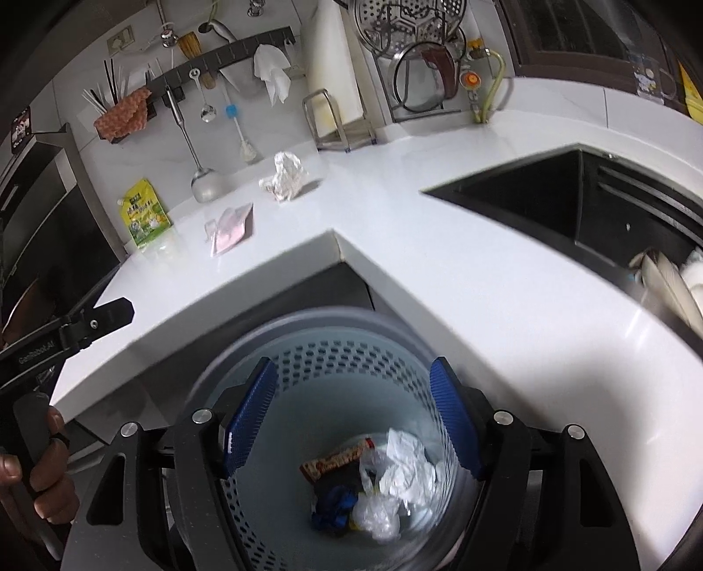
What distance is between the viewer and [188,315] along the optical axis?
223 mm

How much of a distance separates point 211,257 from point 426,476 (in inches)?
14.65

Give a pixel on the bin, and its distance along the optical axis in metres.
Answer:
(306, 352), 0.287 metres

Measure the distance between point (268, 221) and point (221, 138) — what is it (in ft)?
1.682

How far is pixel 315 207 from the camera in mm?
305

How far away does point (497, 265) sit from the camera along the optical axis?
144 millimetres

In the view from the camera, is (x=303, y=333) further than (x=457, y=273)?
Yes

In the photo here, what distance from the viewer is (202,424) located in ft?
0.221

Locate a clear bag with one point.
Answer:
(373, 513)

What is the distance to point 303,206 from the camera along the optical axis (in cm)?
32.0

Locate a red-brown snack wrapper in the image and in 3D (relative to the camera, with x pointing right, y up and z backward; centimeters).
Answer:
(338,460), at (-2.3, -24.2, -35.7)

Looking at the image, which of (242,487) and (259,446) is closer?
(242,487)

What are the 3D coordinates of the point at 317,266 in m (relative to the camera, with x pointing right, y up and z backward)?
(-0.035, 0.032, -0.257)

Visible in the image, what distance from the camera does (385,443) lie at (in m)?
0.348

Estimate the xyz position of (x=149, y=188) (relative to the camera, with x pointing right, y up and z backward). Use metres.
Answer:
(-0.580, 0.318, -0.557)

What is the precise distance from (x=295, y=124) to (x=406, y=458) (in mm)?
829

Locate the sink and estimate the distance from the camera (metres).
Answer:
(570, 210), 0.351 metres

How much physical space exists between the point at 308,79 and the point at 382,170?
49.9 centimetres

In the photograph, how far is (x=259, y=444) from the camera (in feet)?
0.971

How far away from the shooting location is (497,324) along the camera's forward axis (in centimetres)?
11.4

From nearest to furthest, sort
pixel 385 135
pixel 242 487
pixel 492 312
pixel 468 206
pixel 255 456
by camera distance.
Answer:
pixel 492 312, pixel 468 206, pixel 242 487, pixel 255 456, pixel 385 135
